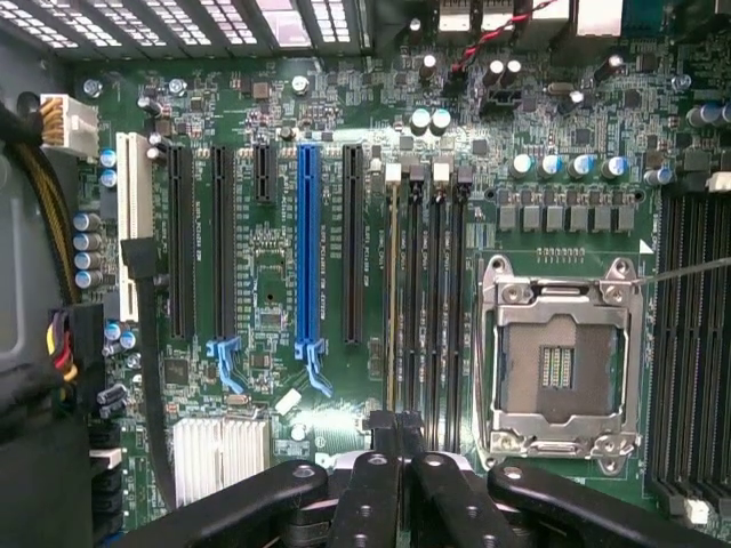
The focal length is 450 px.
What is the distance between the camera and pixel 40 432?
0.177 metres

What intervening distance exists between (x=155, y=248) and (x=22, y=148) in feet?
0.213

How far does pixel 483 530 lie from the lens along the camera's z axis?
3.04 inches

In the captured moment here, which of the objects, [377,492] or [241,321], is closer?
[377,492]

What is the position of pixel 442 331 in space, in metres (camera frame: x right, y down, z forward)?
(0.036, 0.024, 0.210)

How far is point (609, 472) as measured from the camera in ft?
0.691

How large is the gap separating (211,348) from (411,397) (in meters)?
0.095

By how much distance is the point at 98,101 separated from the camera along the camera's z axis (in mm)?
214

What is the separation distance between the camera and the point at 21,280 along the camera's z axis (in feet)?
0.640

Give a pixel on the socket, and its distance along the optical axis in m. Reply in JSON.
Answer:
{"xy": [560, 355], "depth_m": 0.207}

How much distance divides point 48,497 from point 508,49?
27.1cm

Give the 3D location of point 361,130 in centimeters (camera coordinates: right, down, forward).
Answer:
(-0.1, -6.9, 20.8)

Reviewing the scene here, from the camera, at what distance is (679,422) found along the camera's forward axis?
205 millimetres

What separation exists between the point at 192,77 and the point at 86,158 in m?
0.065

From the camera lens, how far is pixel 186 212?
21.3 centimetres

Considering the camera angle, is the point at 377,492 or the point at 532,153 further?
the point at 532,153

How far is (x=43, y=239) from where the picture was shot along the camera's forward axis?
0.207 m
